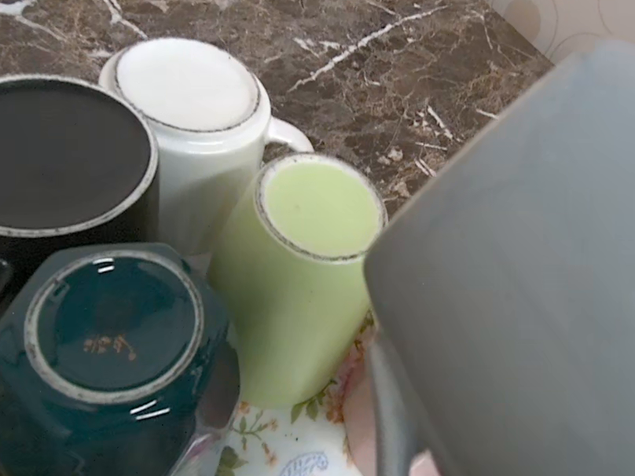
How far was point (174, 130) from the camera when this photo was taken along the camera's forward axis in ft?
0.84

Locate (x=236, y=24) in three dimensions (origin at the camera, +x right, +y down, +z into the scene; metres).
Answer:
(-0.067, -0.172, 0.465)

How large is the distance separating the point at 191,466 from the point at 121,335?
51 millimetres

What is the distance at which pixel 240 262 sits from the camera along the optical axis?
22.3 centimetres

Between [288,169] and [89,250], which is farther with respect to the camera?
[288,169]

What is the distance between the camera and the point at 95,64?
39.2 centimetres

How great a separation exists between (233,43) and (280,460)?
317 millimetres

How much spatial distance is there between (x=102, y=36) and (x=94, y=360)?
0.32m

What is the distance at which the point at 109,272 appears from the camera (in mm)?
171

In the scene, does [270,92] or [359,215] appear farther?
[270,92]

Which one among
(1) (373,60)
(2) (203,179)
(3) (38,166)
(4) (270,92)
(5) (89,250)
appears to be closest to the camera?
(5) (89,250)

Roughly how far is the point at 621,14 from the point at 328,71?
385 mm

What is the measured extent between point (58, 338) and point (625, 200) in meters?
0.15

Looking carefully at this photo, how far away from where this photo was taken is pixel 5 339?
0.514 feet

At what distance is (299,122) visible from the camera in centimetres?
41.4

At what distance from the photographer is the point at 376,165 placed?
409 millimetres

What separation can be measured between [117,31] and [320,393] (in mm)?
300

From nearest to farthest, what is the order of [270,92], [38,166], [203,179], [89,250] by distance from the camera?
[89,250]
[38,166]
[203,179]
[270,92]

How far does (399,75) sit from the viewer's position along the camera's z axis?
48.8 centimetres

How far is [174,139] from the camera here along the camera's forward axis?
25.5cm

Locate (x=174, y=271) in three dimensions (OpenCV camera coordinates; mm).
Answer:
(-44, 10, 176)

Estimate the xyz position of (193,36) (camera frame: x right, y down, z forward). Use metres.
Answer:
(-0.096, -0.152, 0.440)
